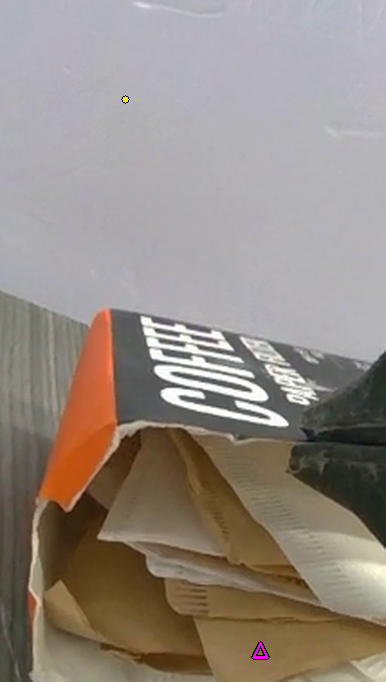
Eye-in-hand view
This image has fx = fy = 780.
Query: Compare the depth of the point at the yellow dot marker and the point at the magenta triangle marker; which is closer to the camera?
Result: It looks like the point at the magenta triangle marker is nearer.
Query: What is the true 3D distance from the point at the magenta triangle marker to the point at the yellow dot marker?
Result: Approximately 26.6cm.
